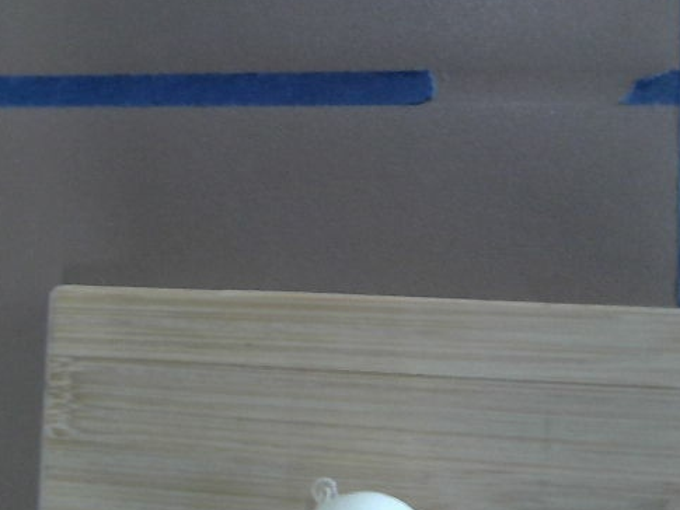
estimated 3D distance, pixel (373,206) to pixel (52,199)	3.9 inches.
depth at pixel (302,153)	7.6 inches.
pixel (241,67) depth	7.7 inches.
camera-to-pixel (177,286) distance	7.5 inches.
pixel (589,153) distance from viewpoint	7.3 inches.
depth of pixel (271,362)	6.8 inches.
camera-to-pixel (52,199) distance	7.8 inches.
